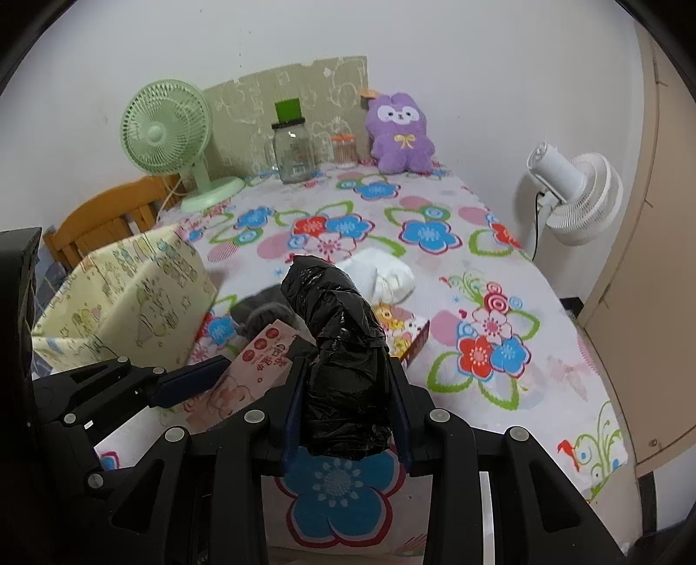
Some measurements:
Can you see whether the spot at [416, 461] or the spot at [290, 220] is farther from the camera? Answer in a sentence. Answer: That's the spot at [290, 220].
What's the distance to the spot at [254, 332] from the camera position, in mm? Answer in a sentence. Answer: The spot at [254, 332] sits about 200 millimeters away.
From this vantage point, how far off is the spot at [164, 207], in mm? Answer in a sentence. Answer: I'd say 673 millimeters.
I need the actual distance from the spot at [264, 132] to the spot at [164, 207], not the on-screen one. Use mm. Answer in a sentence. Answer: I get 406 millimeters.
Guess how far the spot at [264, 132] is from the lens. Use mm. Answer in a sentence. Answer: I'd say 566 millimeters.
If I'm looking through this camera, how far away is the spot at [395, 144], in mm? Answer in a sentence. Answer: It's 474 millimeters away.
Tell me the distance between the camera and the spot at [180, 232]. Use mm. Tell me briefly. Answer: About 219 millimeters.
